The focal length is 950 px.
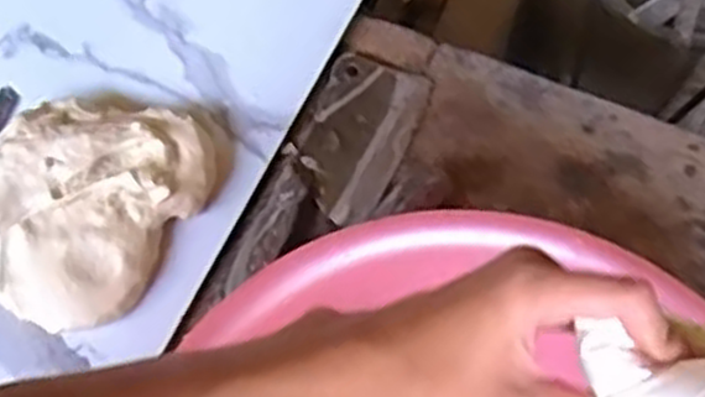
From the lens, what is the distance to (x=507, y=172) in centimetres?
74.8

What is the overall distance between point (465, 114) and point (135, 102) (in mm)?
263

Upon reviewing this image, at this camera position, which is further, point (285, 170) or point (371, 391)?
point (285, 170)

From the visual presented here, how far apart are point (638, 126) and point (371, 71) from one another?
22.1cm

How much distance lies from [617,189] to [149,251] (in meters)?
0.357

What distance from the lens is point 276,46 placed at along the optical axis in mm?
778

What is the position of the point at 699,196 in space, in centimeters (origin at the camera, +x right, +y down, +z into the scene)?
(26.9, -0.3, 73.3)

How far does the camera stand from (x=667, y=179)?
0.739 m

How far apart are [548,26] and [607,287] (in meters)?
0.845

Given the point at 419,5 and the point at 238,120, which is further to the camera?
the point at 419,5

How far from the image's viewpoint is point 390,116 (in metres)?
0.759

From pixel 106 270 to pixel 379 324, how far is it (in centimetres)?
32.0

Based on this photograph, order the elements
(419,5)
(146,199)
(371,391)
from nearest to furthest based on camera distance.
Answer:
(371,391)
(146,199)
(419,5)

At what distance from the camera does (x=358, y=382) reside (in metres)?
0.395

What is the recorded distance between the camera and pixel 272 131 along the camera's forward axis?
0.748m

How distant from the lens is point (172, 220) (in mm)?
698

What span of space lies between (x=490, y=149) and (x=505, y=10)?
394 millimetres

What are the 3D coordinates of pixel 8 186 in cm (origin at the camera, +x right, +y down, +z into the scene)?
(-24.6, -1.0, 68.1)

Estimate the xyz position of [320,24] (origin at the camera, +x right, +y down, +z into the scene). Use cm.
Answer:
(-2.6, -14.7, 78.4)

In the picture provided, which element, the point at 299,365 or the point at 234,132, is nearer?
the point at 299,365

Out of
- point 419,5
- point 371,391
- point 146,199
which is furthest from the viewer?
point 419,5

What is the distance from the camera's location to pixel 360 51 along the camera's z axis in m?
0.778

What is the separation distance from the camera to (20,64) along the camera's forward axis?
30.48 inches
